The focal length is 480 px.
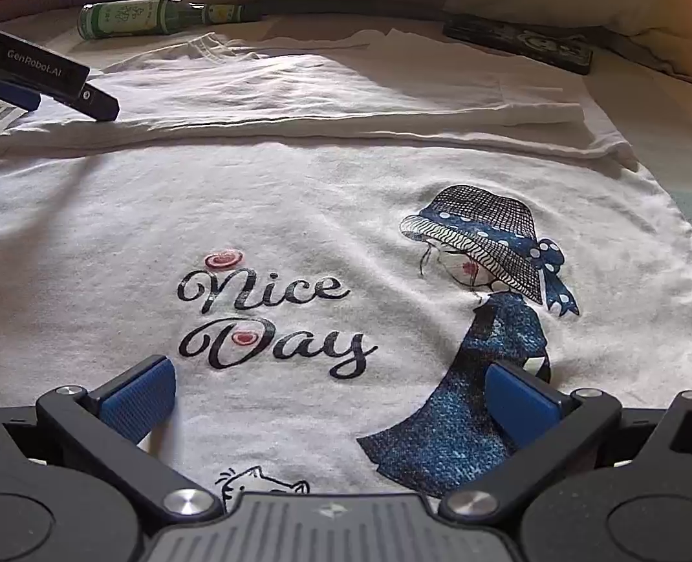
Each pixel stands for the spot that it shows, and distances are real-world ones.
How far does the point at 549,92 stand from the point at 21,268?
1.145 feet

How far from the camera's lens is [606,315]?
17.1 centimetres

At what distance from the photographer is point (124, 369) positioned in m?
0.150

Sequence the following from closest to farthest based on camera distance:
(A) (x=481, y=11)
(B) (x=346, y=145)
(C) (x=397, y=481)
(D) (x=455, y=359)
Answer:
(C) (x=397, y=481)
(D) (x=455, y=359)
(B) (x=346, y=145)
(A) (x=481, y=11)

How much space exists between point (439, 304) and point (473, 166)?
102 millimetres

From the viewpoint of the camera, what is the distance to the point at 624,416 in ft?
0.275

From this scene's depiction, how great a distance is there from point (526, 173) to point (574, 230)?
0.048m

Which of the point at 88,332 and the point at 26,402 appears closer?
the point at 26,402

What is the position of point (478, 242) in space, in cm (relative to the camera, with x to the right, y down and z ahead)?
(5.6, -1.6, 19.8)

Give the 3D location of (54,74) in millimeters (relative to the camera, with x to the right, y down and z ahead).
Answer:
(-157, -109, 208)

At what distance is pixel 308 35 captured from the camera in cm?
43.4

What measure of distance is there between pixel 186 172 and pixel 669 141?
336 millimetres

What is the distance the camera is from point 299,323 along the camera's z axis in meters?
0.170

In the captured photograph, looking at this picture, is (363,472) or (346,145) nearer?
(363,472)

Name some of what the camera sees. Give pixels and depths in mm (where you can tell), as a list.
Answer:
- dotted hat [490,273]: 188 mm
- flat band [336,98]
- T-shirt [283,209]: 214 mm

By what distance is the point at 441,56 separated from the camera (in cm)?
37.5

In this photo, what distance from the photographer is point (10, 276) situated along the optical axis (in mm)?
180

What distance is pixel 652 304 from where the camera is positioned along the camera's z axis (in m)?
0.174
